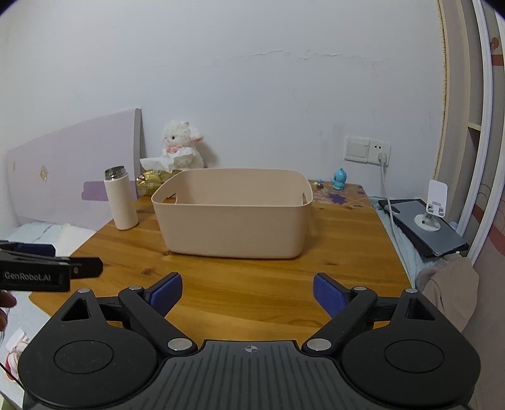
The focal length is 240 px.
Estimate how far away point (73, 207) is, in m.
0.971
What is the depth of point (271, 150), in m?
0.801
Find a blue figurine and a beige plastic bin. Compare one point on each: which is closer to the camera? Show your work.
Blue figurine: pixel (339, 178), depth ≈ 72.2 cm
Beige plastic bin: pixel (230, 212), depth ≈ 37.5 cm
Depths: 37.5 < 72.2
Answer: beige plastic bin
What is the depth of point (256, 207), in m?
0.367
